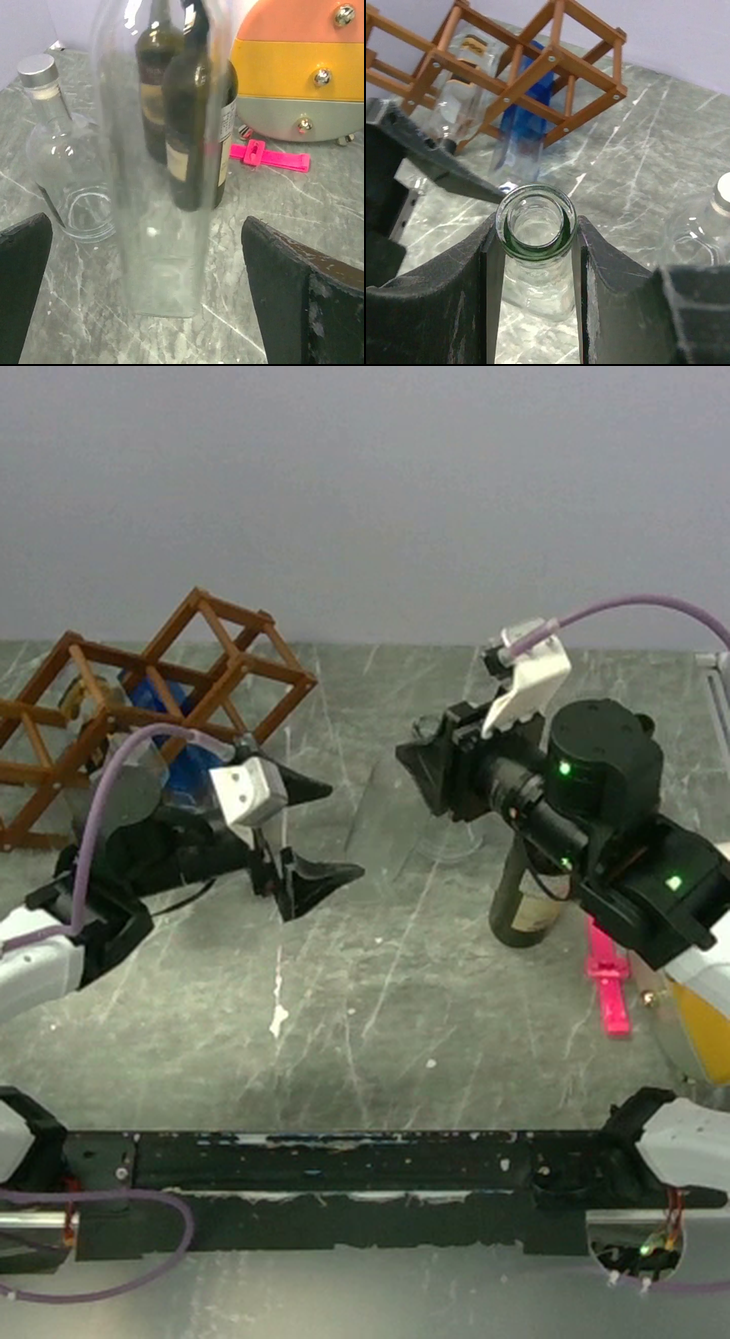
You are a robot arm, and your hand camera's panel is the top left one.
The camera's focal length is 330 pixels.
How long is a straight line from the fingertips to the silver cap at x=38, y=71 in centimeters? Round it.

About 19 centimeters.

